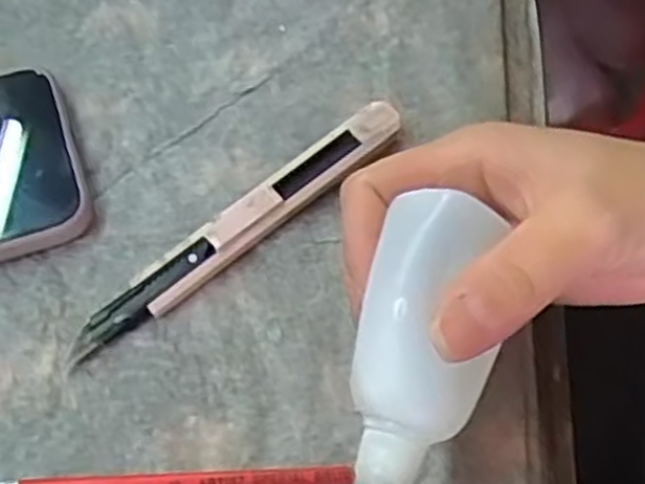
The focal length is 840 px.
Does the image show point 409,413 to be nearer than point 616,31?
Yes

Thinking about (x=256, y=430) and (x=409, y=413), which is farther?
(x=256, y=430)

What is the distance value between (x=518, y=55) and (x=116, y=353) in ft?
0.641

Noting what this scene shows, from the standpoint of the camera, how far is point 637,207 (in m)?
0.213

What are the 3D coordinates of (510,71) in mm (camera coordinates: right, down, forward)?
(74, -67, 333)

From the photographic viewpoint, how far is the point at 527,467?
25.9 centimetres

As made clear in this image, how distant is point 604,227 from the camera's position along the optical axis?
0.211 meters

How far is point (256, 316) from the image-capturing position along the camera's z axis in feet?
0.918

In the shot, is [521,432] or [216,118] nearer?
[521,432]

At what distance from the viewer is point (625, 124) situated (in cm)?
103.6

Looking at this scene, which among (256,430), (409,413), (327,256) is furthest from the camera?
(327,256)

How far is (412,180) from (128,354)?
113mm

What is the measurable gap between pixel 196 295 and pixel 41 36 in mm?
136

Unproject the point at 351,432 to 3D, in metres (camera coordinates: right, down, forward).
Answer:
(0.009, 0.059, 0.262)

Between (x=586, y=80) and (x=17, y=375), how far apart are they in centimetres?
97.3

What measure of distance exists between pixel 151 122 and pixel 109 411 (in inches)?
4.45

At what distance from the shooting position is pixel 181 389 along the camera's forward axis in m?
0.270

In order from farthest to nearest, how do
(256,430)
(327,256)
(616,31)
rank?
1. (616,31)
2. (327,256)
3. (256,430)

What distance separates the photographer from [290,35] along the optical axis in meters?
0.336

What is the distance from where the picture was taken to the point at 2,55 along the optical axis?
1.099 ft

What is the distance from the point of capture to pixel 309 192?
0.294 metres

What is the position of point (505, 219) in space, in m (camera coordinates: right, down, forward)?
(0.048, -0.006, 0.220)

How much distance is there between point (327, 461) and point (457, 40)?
0.175 meters
